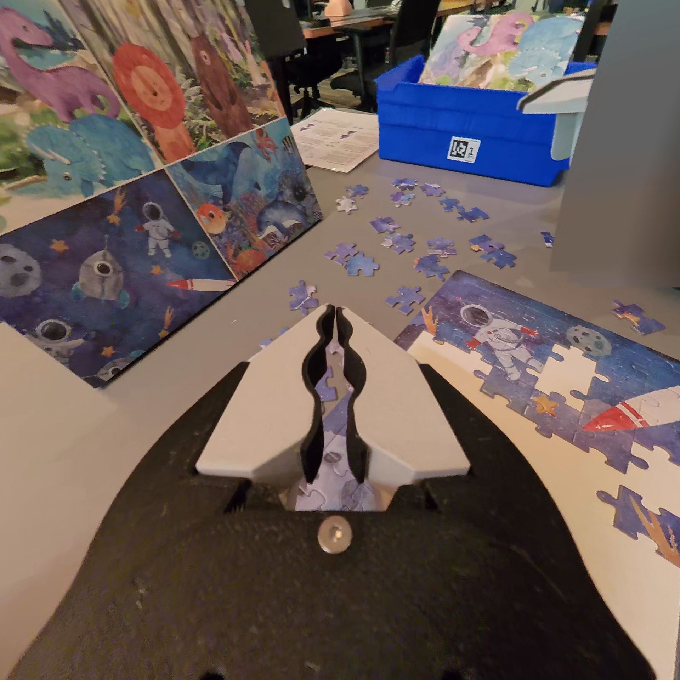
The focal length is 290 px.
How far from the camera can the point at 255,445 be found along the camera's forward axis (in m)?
0.07

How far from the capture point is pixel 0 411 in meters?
0.22

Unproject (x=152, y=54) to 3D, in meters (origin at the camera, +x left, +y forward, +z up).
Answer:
(0.142, 0.216, 0.217)

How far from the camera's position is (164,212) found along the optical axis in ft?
0.78

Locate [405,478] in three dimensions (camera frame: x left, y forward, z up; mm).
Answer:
(-15, 65, -32)

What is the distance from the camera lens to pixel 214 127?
0.26 metres

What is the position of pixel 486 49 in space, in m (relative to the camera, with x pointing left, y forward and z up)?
(-0.245, 0.479, 0.488)

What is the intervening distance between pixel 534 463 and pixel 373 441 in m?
0.17

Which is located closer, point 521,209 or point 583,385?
point 583,385

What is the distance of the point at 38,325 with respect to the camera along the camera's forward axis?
0.19 metres

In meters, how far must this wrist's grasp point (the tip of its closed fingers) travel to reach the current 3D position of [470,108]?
0.42

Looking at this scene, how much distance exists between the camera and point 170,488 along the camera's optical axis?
0.06m

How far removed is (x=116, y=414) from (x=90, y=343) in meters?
0.06

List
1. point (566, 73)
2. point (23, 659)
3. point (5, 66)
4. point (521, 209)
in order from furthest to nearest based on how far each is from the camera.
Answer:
point (566, 73)
point (521, 209)
point (5, 66)
point (23, 659)

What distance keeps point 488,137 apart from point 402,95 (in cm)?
13.6

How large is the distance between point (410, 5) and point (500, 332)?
87.68 inches

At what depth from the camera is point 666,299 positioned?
27.1cm

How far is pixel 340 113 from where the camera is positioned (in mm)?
649

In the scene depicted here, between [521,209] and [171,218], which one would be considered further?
[521,209]

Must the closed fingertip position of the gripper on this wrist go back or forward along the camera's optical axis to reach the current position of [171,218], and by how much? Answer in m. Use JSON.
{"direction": "forward", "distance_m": 0.090}

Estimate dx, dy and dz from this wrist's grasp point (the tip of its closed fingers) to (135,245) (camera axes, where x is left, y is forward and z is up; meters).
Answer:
(0.163, 0.074, 0.061)

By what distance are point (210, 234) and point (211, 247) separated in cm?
1.1

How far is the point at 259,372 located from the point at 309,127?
0.68 m

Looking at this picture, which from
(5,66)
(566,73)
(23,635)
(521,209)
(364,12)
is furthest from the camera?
(364,12)

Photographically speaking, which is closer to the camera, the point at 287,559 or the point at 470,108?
the point at 287,559

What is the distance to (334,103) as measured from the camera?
2.44m

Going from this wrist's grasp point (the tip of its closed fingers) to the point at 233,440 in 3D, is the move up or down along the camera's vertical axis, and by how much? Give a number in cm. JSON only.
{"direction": "down", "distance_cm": 3.9}
